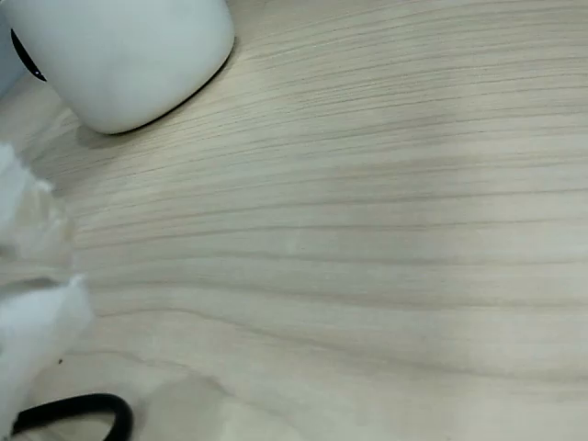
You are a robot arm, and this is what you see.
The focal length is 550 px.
The estimated distance from the surface at (547, 118) to the surface at (372, 169) is 4.5 centimeters.
The camera sees the surface at (229, 363) at a depth of 10.7 centimeters.
The surface at (209, 59) is at a depth of 20.1 centimeters.
The segment joining the surface at (209, 59) and the surface at (310, 166) has a length of 8.9 centimeters.
Looking through the camera, the surface at (547, 118) is about 11.7 centimeters away.
Seen from the camera, of the surface at (310, 166) and the surface at (250, 25) the further one is the surface at (250, 25).
The distance from the surface at (299, 249) to the surface at (229, 363) is 3.0 centimeters.
